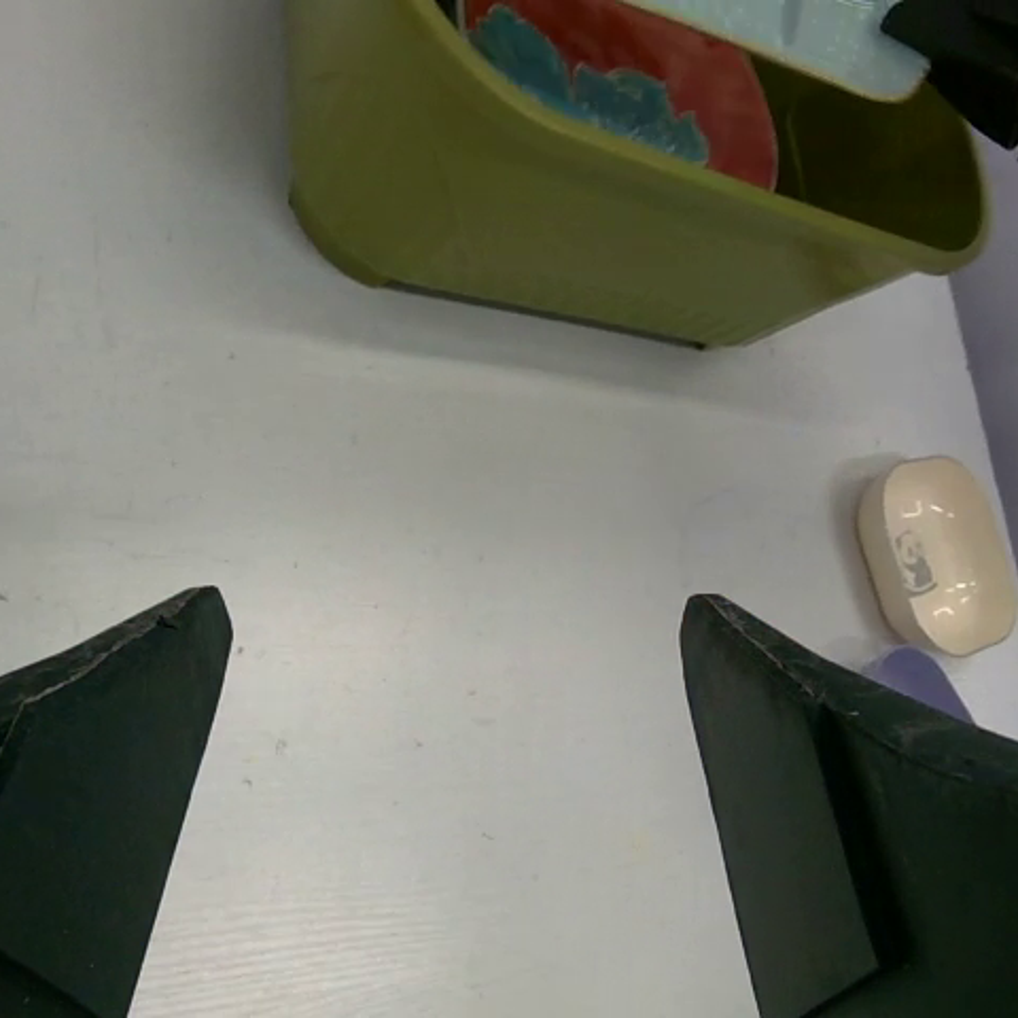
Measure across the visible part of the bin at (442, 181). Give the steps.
True size ~ 36.2 cm
Edge pixels: (292, 124), (981, 245)
Apparent size = sqrt((981 - 292)**2 + (245 - 124)**2) = 700 px
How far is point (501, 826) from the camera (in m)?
0.40
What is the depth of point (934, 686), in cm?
55.4
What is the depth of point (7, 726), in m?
0.09
